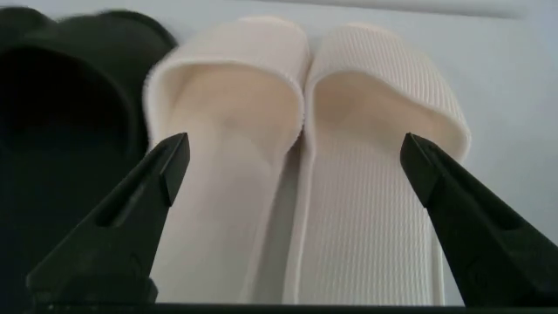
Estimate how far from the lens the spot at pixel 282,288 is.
7.2 in.
